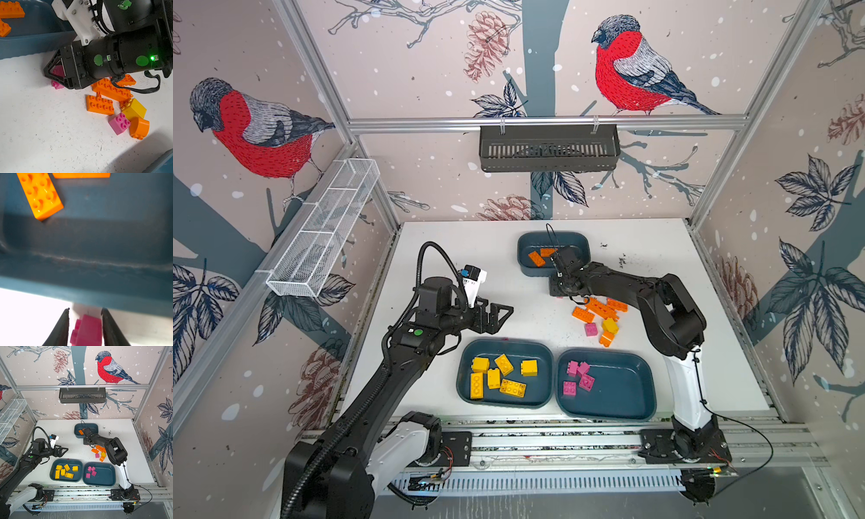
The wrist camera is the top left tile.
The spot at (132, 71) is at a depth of 10.1 in.
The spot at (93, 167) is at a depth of 12.3 in.
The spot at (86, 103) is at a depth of 14.9 in.
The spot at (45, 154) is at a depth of 10.9 in.
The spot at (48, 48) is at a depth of 14.6 in.
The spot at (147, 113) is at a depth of 18.7 in.
